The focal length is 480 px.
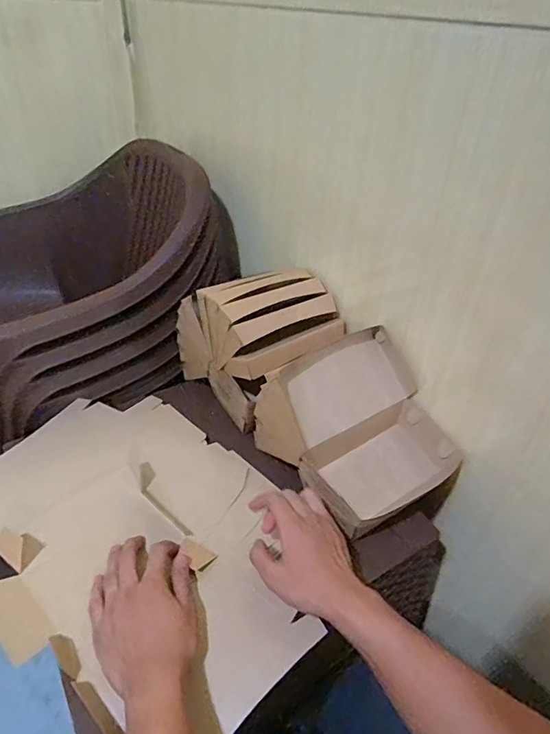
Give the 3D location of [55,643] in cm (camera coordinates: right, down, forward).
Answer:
(-21.5, 27.0, 47.1)

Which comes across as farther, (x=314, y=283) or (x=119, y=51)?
(x=119, y=51)

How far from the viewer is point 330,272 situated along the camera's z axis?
73.3cm

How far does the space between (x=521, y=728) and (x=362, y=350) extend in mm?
435

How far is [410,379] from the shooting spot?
26.42 inches

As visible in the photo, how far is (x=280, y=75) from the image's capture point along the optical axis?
718 mm

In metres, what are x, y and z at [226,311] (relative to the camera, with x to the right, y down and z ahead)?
(-0.066, -0.076, 0.663)

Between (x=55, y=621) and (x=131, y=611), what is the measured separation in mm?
102

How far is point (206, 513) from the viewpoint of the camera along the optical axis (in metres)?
0.61

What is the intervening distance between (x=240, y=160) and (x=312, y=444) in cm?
53.5

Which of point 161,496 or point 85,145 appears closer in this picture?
point 161,496

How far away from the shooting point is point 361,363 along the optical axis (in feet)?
2.22

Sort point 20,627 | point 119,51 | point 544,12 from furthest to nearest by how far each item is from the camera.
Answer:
point 119,51, point 20,627, point 544,12

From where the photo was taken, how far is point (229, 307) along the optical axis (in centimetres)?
67.0

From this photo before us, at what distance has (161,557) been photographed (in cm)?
51.4

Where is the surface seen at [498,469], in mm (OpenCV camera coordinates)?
(282, 129, 607)

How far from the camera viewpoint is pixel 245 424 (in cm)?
72.6

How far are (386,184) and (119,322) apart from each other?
18.67 inches

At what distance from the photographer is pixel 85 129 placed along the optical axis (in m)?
1.19

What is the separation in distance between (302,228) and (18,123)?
818mm

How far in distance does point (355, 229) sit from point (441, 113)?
191 mm

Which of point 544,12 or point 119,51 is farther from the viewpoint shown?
point 119,51

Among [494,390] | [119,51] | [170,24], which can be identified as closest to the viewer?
[494,390]
